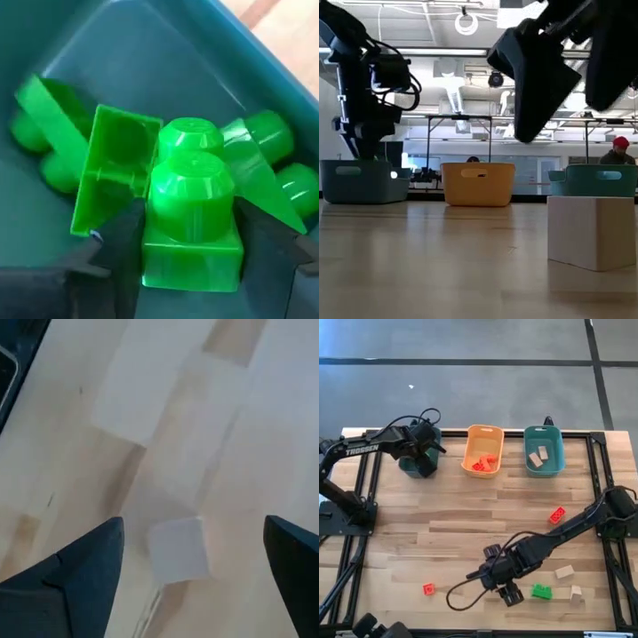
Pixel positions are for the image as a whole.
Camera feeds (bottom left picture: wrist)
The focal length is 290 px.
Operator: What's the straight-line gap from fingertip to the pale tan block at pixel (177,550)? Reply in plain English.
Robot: From the end effector fingertips to the pale tan block at pixel (177,550) it is 69 millimeters.
